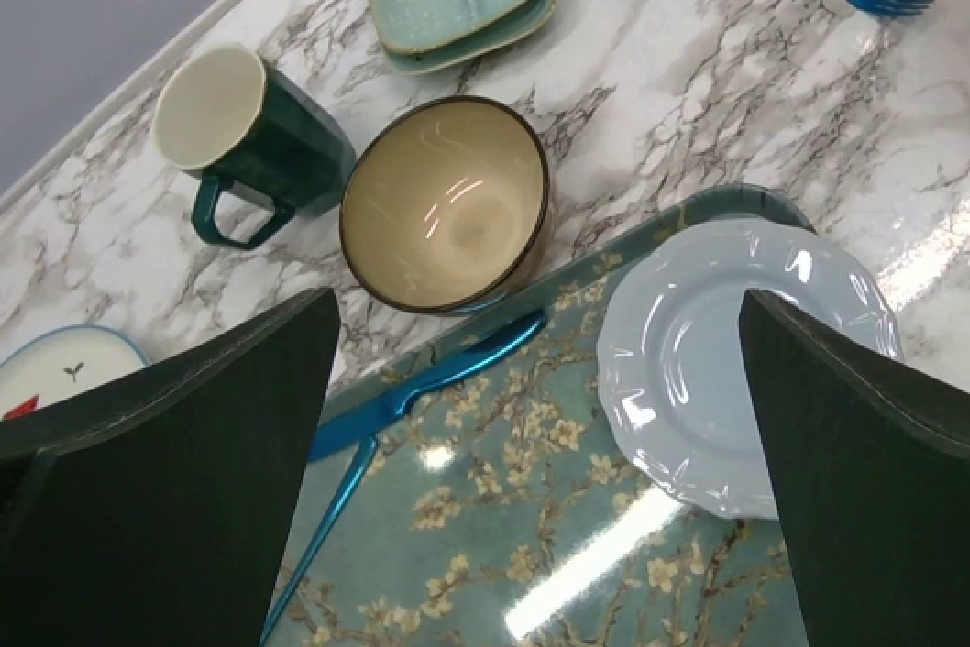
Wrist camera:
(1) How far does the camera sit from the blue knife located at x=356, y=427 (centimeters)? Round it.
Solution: Approx. 43 cm
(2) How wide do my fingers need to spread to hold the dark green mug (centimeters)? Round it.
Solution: Approx. 9 cm
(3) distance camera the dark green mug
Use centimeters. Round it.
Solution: Approx. 41 cm
